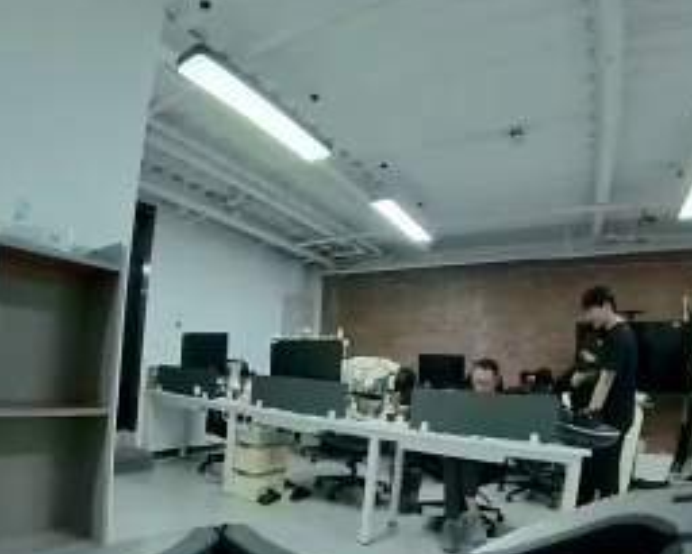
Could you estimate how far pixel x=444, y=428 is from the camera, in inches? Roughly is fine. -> 92 in
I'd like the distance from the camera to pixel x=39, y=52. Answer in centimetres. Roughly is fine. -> 66 cm
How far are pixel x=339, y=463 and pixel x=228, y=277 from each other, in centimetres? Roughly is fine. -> 251 cm
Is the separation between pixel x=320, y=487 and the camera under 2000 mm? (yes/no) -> no
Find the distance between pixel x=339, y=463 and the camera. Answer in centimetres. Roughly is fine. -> 436 cm
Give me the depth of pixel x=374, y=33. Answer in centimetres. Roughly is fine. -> 224 cm
